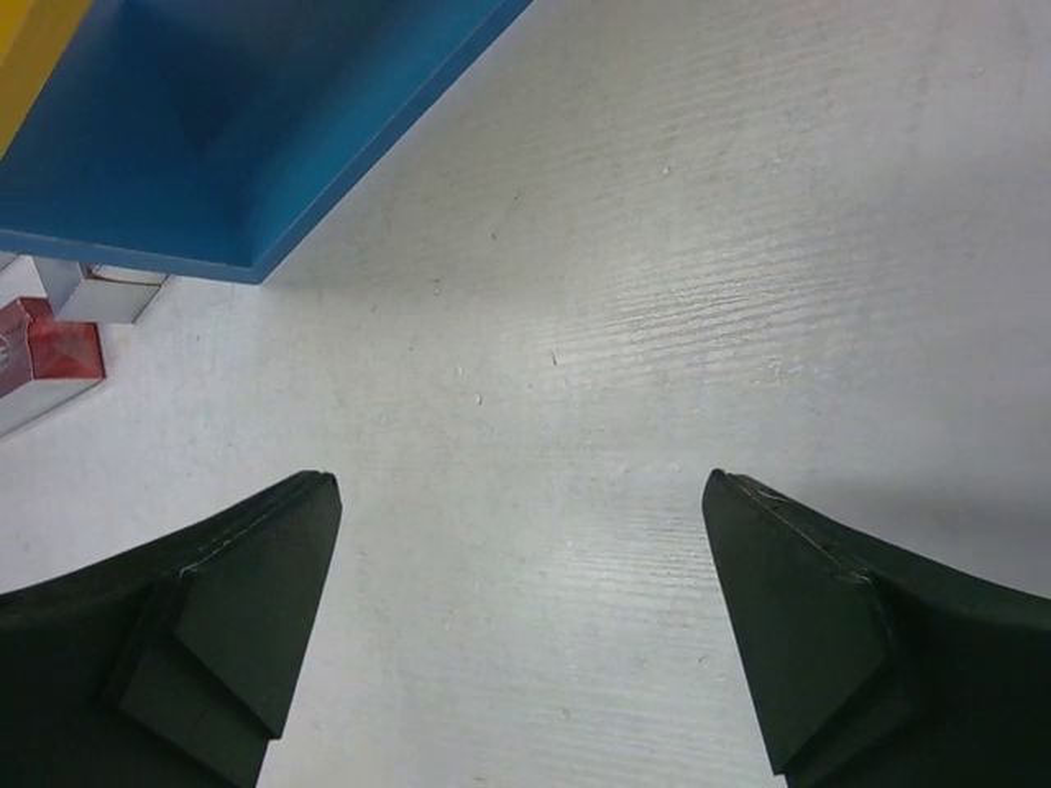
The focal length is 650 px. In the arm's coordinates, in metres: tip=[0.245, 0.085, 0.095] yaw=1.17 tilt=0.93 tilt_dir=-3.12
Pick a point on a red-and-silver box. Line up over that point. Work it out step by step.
Red-and-silver box: at (50, 357)
Going straight down, the gripper lands at: (645, 431)
Offset right in the picture: about -0.363 m
Offset up in the picture: about 0.027 m
Picture right, in the arm's axes = (cos(yaw), sin(yaw)) = (cos(1.17), sin(1.17)) = (0.390, 0.921)
Picture up, in the arm's axes = (-sin(yaw), cos(yaw)) = (-0.921, 0.390)
Move = offset right * picture right + offset up * picture up = -0.363 * (0.390, 0.921) + 0.027 * (-0.921, 0.390) = (-0.166, -0.324) m
Goal = tip + move = (0.245, 0.085) + (-0.166, -0.324) = (0.079, -0.239) m
Distance to move = sqrt((-0.166)^2 + (-0.324)^2) = 0.364 m
Lined up before the move (within 0.02 m)? 0.364 >= 0.02, so no
